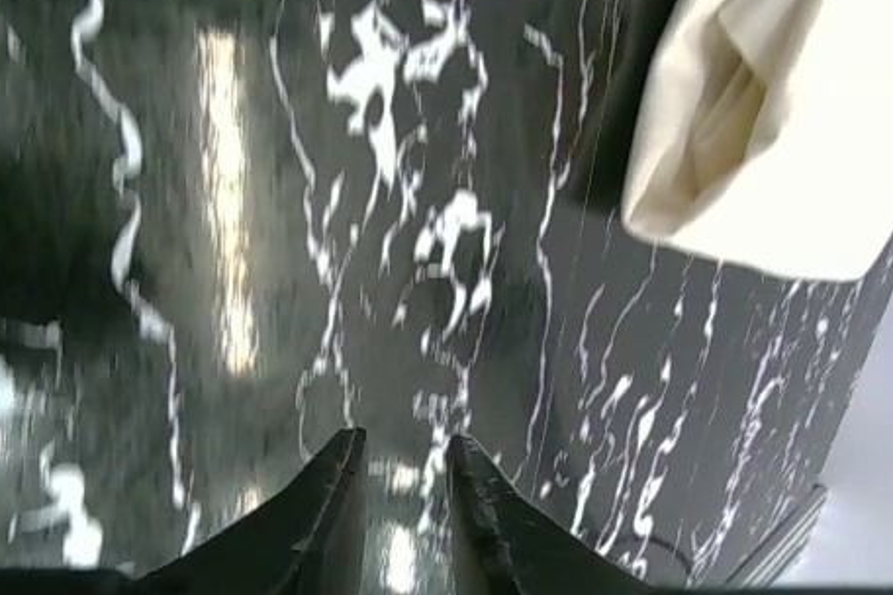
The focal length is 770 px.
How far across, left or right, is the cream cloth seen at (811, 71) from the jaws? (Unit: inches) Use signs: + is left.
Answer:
-4.6
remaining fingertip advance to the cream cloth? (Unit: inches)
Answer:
5.0
